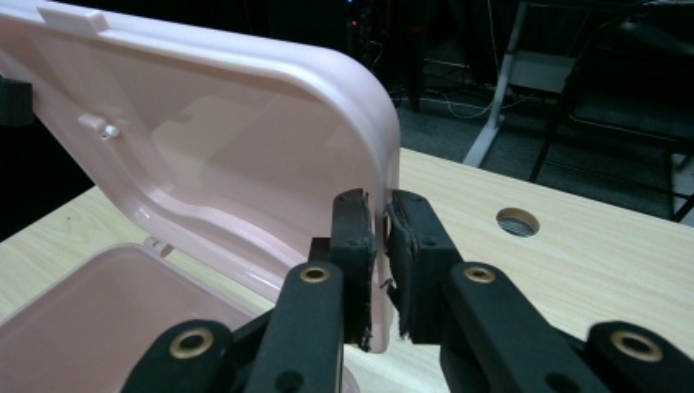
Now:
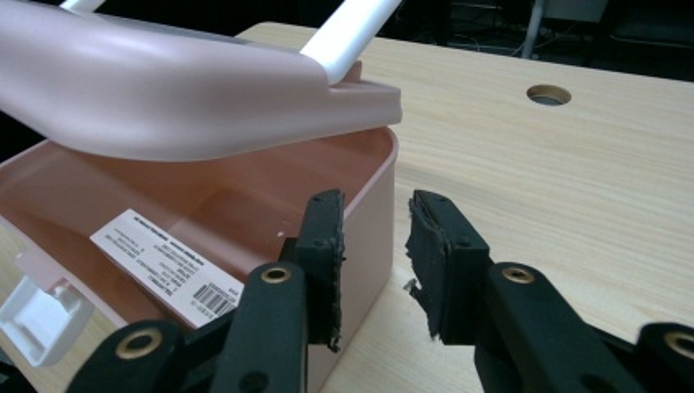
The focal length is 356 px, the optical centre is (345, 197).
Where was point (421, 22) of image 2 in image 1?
[395, 76]
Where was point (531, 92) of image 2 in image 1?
[500, 214]
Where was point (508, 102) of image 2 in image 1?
[479, 229]
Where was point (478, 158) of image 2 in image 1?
hidden
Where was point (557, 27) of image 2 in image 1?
[522, 90]
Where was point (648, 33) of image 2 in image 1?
[603, 117]
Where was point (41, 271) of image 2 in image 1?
out of view
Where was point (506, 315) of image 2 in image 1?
on the gripper
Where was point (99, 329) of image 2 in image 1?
out of view
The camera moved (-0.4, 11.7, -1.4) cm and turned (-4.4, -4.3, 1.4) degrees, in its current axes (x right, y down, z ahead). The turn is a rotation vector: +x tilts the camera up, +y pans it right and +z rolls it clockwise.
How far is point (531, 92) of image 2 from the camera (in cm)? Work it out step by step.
Same point in image 1: (500, 214)
Lens distortion: small
With the camera's turn undone = (500, 214) rotated by (4.4, 4.3, -1.4) degrees = (533, 182)
Shift in y = 182 − 92 = 90 px
Pixels from centre = 182 − 197 = -15 px
Depth = (focal length × move down − pixels from centre × move ahead) / shift = (356 × 11.7 − (-15) × (-1.4)) / 90 = (4165.2 − 21) / 90 = 4144.2 / 90 = 46.0 cm
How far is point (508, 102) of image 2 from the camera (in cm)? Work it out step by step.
Same point in image 1: (479, 229)
Lens distortion: small
With the camera's turn undone = (479, 229) rotated by (4.4, 4.3, -1.4) degrees = (510, 198)
Shift in y = 198 − 102 = 96 px
Pixels from centre = 198 − 197 = 1 px
Depth = (focal length × move down − pixels from centre × move ahead) / shift = (356 × 11.7 − 1 × (-1.4)) / 96 = (4165.2 − (-1.4)) / 96 = 4166.6 / 96 = 43.4 cm
